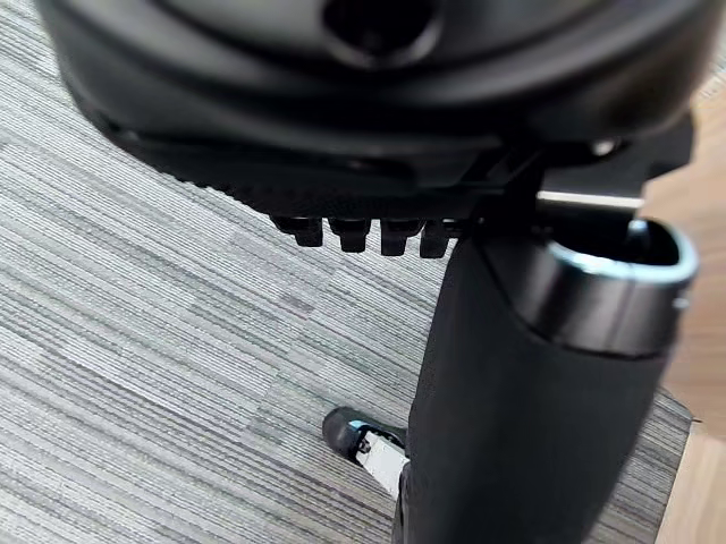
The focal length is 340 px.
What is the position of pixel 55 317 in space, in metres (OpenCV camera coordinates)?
(-0.431, 0.039, 0.449)

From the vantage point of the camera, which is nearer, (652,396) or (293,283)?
(652,396)

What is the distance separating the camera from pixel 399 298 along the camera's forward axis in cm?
52.1

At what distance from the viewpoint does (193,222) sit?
49.0 cm

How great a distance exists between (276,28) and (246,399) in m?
0.50

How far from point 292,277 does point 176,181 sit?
21.4cm

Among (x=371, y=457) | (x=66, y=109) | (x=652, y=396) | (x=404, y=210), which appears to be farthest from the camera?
(x=66, y=109)

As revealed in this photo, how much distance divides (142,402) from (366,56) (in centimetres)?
54.8

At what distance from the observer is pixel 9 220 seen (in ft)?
1.46

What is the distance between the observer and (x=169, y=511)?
43.6cm

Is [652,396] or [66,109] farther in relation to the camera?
[66,109]

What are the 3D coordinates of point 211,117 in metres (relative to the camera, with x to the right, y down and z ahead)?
(-0.021, -0.022, 0.043)

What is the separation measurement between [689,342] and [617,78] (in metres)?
0.47

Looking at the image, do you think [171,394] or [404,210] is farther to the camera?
[171,394]

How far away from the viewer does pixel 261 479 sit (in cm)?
45.5

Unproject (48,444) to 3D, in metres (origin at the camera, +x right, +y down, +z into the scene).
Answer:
(-0.423, 0.200, 0.426)

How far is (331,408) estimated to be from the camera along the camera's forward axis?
0.48 m

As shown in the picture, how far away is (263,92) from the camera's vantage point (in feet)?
0.13

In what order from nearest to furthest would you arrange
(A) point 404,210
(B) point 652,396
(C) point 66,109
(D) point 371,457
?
(B) point 652,396 → (A) point 404,210 → (D) point 371,457 → (C) point 66,109

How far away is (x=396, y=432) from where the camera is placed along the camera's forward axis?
47.2cm

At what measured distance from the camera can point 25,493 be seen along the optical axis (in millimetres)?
412

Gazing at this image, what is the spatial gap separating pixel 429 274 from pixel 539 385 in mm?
486

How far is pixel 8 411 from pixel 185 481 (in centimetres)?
24.2
